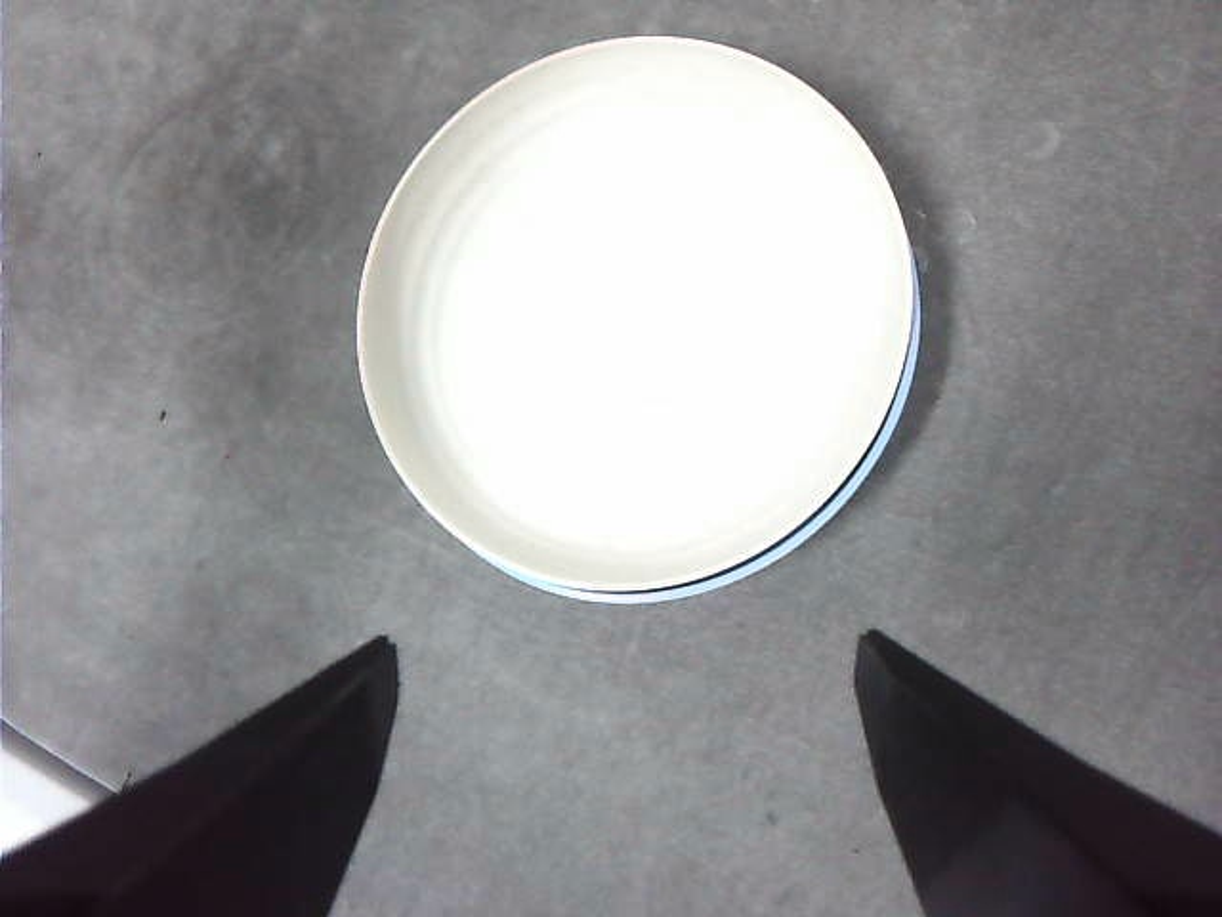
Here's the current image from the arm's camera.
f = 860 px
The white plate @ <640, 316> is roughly 20.5 centimeters across.
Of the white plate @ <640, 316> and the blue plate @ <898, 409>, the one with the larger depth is the white plate.
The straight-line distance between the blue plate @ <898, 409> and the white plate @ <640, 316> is 10.8 centimeters.
